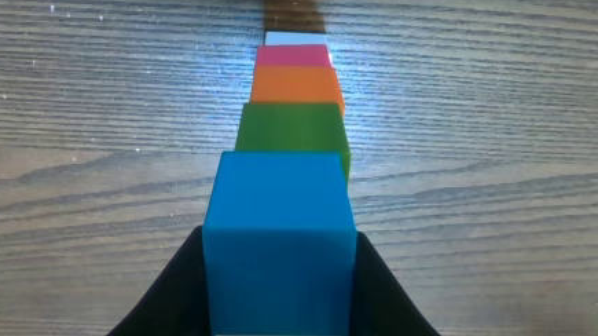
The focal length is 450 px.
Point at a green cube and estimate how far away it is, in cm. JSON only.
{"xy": [281, 126], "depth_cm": 11.2}
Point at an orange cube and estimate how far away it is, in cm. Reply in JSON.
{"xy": [286, 83], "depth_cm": 13.1}
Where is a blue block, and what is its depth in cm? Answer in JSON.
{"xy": [281, 225], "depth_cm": 7.8}
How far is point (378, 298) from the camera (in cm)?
7.1
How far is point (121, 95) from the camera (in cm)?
20.4
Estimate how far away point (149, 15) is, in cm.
18.9
